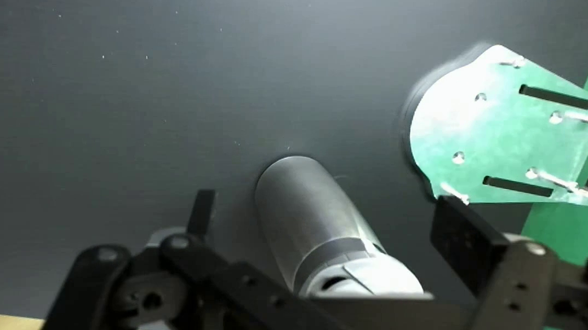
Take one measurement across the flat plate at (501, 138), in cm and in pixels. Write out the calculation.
Physical span ≈ 19.1 cm
Edge pixels: (500, 203), (503, 46)
Apparent span = √((503 − 500)² + (203 − 46)²) = 157 px
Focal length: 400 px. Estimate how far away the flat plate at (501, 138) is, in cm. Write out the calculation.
Distance from the camera = focal length × physical span / apparent span = 400 × 19.1 / 157 = 48.7 cm
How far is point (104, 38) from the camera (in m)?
0.421
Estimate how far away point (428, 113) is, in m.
0.462
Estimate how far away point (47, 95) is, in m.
0.432
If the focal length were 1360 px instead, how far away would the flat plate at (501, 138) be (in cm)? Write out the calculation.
Distance from the camera = focal length × physical span / apparent span = 1360 × 19.1 / 157 = 165.5 cm
